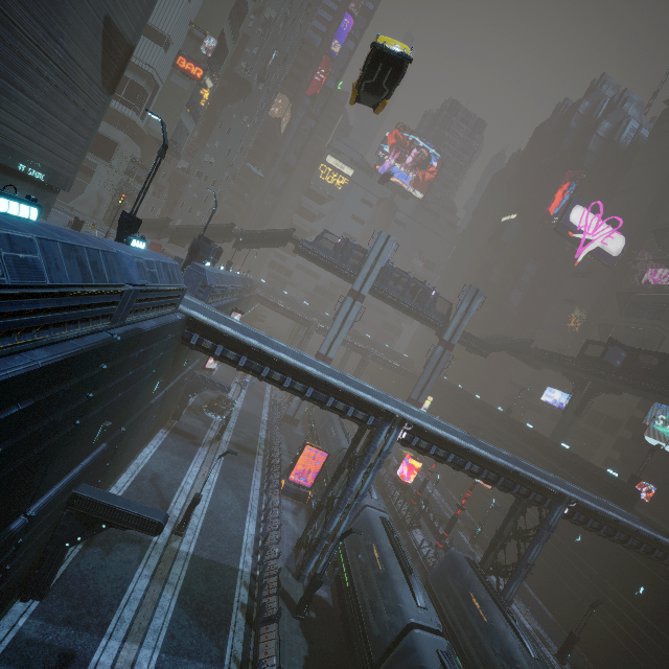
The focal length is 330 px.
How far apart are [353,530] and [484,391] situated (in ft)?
227

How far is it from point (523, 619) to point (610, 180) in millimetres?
87662

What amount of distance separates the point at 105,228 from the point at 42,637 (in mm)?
33608

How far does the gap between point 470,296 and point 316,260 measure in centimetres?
2097

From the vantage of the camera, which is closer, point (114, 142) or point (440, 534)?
point (440, 534)

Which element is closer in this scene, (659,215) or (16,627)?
(16,627)

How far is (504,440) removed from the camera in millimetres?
45469

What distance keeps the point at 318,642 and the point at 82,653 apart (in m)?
10.7

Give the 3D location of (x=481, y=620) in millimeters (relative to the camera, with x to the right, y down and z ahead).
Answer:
(8960, 17441, 20406)

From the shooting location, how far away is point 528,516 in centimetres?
3762

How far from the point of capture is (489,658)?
19.1m

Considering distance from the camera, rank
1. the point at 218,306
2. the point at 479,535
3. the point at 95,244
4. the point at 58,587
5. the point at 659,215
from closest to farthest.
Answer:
the point at 95,244 < the point at 58,587 < the point at 218,306 < the point at 479,535 < the point at 659,215

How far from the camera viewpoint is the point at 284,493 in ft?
90.9

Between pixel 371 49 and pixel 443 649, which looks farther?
pixel 443 649

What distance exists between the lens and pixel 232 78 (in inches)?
2219

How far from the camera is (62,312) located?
23.8ft

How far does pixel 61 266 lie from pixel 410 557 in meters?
33.6

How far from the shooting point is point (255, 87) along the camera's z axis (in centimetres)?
5709

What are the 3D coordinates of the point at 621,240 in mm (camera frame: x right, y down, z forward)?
(51522, -16799, 60062)

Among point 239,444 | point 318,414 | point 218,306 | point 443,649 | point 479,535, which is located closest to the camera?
point 443,649

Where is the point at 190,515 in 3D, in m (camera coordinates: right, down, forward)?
(-8.35, 10.53, 19.42)

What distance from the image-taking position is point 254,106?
57.5m

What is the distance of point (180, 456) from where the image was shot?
85.6 feet
